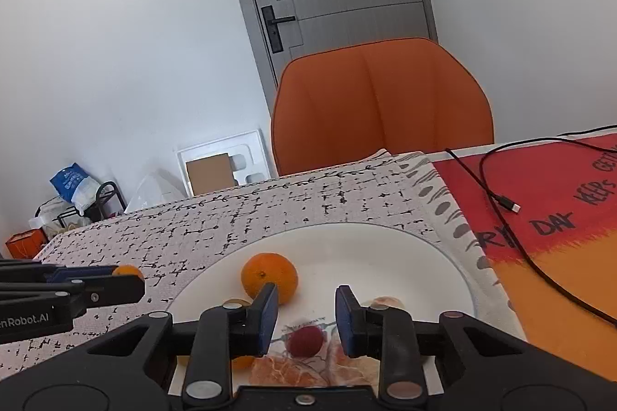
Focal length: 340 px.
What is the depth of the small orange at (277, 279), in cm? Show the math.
True size ≈ 4.3 cm
Edge pixels: (241, 270), (297, 284)
Apparent size = √((297 − 241)² + (284 − 270)²) = 58 px
Depth = focal length × true size / apparent size = 340 × 4.3 / 58 = 25.2 cm
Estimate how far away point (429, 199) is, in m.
0.34
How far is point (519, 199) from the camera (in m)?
0.32
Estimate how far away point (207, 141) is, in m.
1.72
